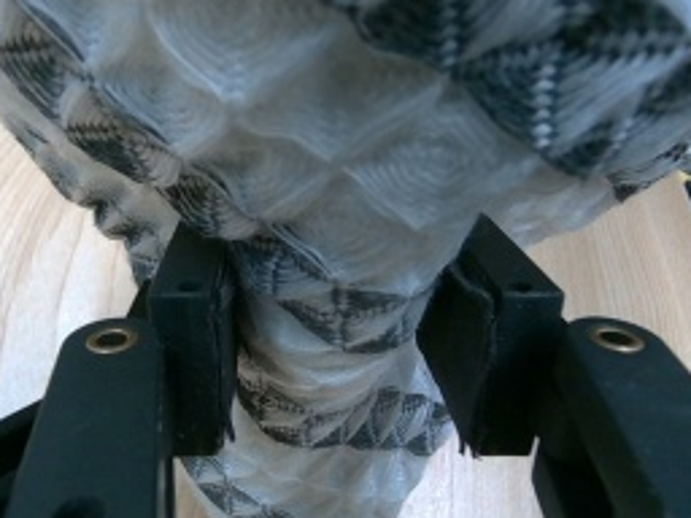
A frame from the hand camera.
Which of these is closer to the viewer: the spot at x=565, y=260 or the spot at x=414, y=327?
the spot at x=414, y=327
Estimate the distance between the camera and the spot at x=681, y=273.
24.8 cm
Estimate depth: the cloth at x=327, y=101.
5.6 cm
